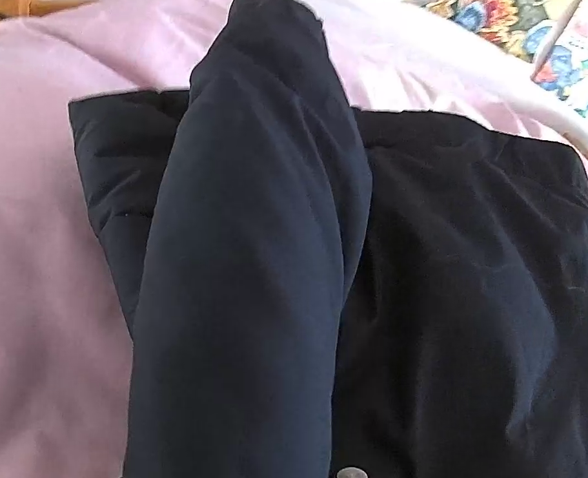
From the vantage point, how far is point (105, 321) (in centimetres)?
15.4

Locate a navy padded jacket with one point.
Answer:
(499, 303)

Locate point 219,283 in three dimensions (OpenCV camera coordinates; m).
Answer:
(-0.013, 0.008, 0.069)

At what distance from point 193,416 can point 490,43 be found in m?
0.728

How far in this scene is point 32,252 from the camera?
16.5 centimetres

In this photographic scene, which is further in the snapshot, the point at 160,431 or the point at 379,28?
the point at 379,28

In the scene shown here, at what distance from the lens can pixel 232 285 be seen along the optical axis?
6.9 centimetres

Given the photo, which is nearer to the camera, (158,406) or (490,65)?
(158,406)

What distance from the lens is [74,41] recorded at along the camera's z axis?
308mm

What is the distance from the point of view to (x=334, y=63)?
16.34 inches

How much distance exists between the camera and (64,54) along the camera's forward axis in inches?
10.98

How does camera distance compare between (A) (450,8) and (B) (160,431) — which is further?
(A) (450,8)

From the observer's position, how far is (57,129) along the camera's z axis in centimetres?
21.9

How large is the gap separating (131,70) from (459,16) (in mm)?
520

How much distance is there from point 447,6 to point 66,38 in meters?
0.544

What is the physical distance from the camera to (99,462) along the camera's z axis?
114mm

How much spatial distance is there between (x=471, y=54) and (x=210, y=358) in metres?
0.708

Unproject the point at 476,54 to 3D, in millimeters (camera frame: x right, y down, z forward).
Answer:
(321, -328, 587)
